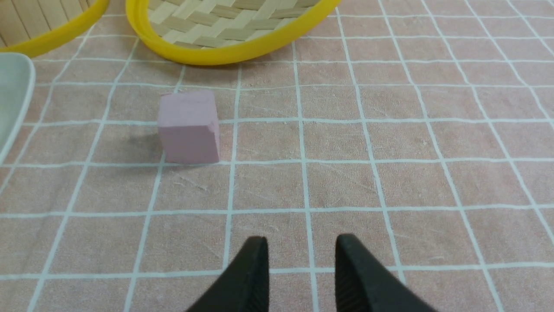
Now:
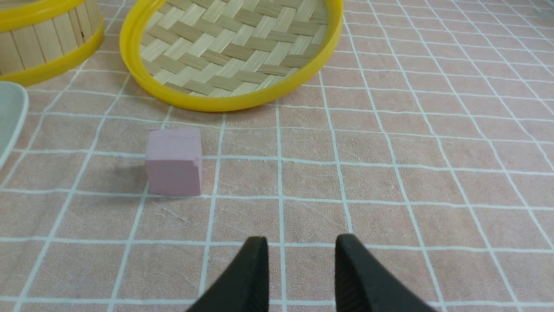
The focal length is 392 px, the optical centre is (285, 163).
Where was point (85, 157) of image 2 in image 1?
[97, 127]
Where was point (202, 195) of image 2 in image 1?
[221, 161]
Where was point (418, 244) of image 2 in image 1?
[454, 204]
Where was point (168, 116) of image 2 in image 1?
[180, 80]
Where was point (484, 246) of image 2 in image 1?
[527, 203]
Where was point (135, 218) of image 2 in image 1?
[153, 188]
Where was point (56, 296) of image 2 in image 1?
[77, 271]
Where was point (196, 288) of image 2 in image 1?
[220, 258]
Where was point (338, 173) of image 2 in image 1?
[364, 131]
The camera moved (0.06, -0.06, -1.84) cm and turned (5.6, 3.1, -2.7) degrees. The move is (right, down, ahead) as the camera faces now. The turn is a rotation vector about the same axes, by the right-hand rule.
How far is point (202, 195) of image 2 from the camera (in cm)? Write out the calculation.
In image 1: (221, 161)
Lens distortion: small
Corrected for the turn = (221, 161) rotated by (-5.6, -3.1, 2.7) degrees = (198, 196)
Parallax in x = 198 - 202 = -4 px, too small to triangulate
Depth: about 28.1 cm
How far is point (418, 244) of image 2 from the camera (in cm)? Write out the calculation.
In image 1: (454, 204)
Lens distortion: small
Corrected for the turn = (454, 204) rotated by (-5.6, -3.1, 2.7) degrees = (429, 249)
Parallax in x = 429 - 418 = 11 px
Pixels from centre = 429 - 285 = 144 px
Depth = (focal length * move right - pixels from centre * move ahead) / parallax = (392 * 0.06 - 144 * (-1.84)) / 11 = (23.52 - (-264.96)) / 11 = 288.48 / 11 = 26.2 cm
